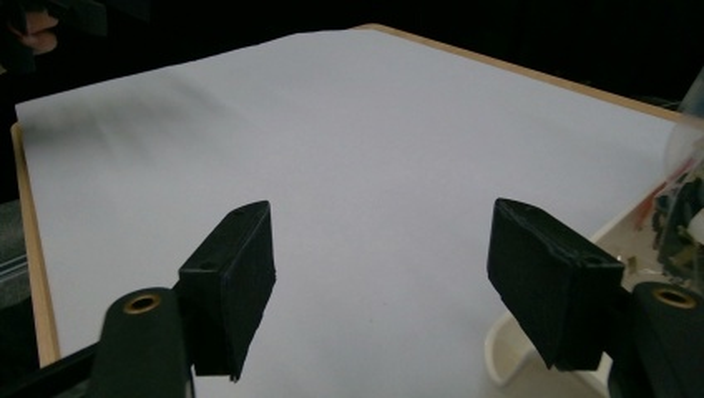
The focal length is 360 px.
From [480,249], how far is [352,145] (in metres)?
0.155

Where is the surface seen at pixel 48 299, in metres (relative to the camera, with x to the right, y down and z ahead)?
(-0.188, 0.062, 0.222)

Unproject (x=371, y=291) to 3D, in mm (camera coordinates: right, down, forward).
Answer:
(12, 55, 215)

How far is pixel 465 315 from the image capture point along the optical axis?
0.656ft

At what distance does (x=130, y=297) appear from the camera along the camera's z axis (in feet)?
0.213

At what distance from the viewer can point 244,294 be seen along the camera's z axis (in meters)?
0.074

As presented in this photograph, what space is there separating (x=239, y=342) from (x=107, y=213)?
0.868 feet

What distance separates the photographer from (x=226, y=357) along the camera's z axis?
0.068m

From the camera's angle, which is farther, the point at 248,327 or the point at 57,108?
the point at 57,108

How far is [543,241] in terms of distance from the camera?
75mm

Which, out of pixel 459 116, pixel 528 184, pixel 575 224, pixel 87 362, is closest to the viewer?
pixel 87 362

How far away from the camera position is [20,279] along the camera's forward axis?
107.9cm

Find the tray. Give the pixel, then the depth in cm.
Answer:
(508, 352), 13.7 cm

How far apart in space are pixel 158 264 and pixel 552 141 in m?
0.338

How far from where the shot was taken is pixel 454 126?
1.167 feet

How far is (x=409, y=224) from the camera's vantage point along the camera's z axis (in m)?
0.255

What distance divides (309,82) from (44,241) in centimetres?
31.1

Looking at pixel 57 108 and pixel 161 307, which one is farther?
pixel 57 108
